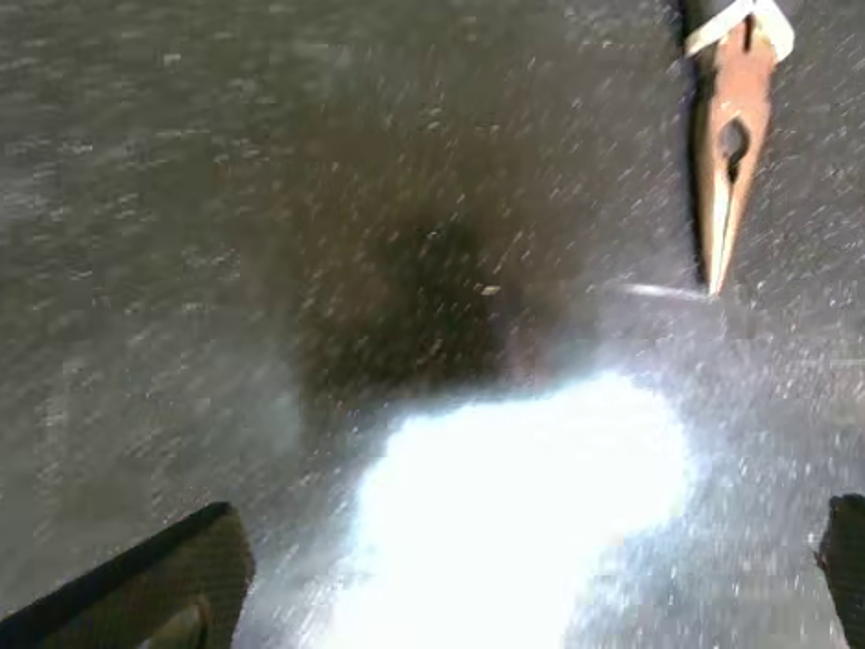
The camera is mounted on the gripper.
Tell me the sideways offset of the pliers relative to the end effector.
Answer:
About 0.052 meters right, I think.
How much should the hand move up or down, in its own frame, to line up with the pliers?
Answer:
Roughly 0.076 meters up.
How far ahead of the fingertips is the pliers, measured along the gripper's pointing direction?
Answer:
That'd be 0.118 meters.
